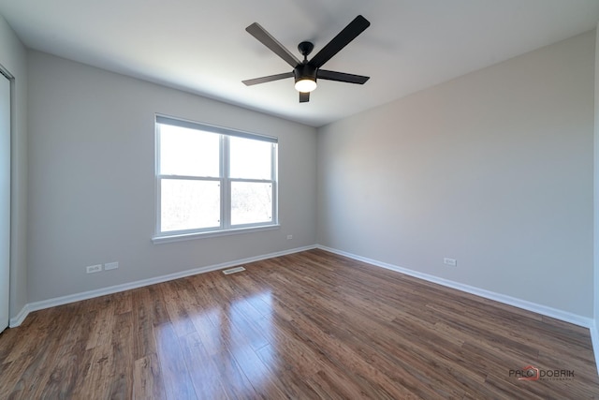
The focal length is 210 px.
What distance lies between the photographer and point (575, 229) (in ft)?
6.82

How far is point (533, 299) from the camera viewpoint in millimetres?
2283

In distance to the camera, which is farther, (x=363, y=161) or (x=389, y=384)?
(x=363, y=161)

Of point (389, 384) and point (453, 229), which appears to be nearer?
point (389, 384)

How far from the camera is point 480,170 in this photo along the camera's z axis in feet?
8.62

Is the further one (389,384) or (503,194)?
(503,194)

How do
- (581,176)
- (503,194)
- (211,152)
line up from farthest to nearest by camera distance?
(211,152) → (503,194) → (581,176)

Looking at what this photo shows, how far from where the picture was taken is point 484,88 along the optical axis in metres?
2.56

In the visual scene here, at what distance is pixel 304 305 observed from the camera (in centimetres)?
241

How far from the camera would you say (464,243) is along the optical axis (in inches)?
109

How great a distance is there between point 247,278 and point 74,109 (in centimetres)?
297

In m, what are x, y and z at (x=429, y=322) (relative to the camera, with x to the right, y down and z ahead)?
(1.28, 1.21, 2.09)

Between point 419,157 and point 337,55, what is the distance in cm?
188

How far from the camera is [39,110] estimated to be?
2.28 meters

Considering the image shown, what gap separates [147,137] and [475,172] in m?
4.34

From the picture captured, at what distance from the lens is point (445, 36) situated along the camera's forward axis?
6.72 ft

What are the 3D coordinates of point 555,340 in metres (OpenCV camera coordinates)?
(2.22, 1.22, 1.83)

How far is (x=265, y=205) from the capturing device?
4.23 m

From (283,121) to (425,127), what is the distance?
8.44 feet

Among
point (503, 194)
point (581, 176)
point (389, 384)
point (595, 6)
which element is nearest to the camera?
point (389, 384)

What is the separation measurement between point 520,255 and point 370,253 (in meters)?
1.95

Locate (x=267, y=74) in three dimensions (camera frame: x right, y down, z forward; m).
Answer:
(-0.41, -1.60, 2.70)

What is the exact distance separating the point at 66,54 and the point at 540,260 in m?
5.61
